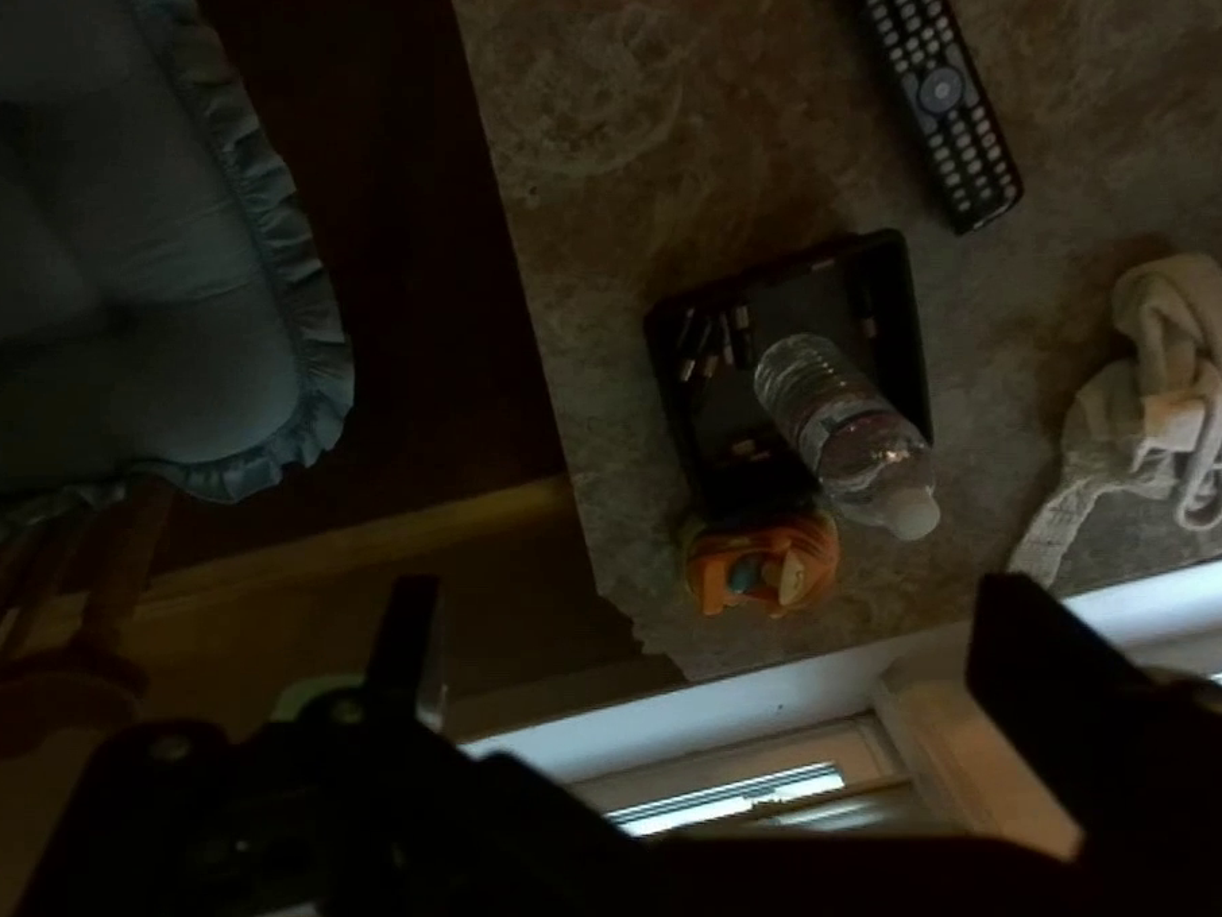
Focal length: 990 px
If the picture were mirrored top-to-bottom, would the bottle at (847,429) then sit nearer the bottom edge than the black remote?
no
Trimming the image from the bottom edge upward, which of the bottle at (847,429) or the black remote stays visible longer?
the black remote
